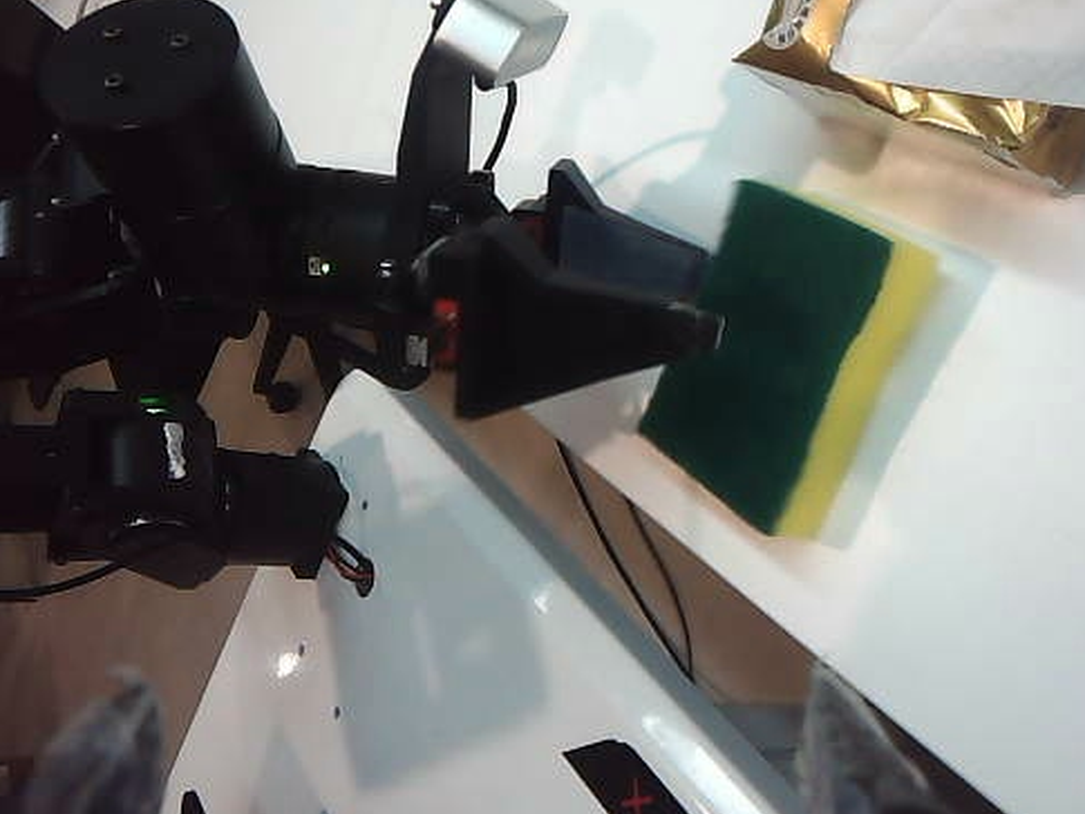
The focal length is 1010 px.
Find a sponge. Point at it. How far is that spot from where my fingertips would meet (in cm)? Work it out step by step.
Where the fingertips would meet: at (488, 688), depth ~ 9.6 cm
Sponge: at (822, 296), depth ~ 32.2 cm
Forward = object depth - fingertip depth = 32.2 - 9.6 = 22.6 cm
Right of the fingertips ~ 8.5 cm
Down from the fingertips ~ -3.6 cm
Total distance = sqrt(forward**2 + right**2 + down**2) = sqrt(22.6**2 + 8.5**2 + (-3.6)**2) = 24.4 cm
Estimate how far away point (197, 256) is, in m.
0.320
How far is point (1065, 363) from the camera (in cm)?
29.0
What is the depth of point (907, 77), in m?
0.279
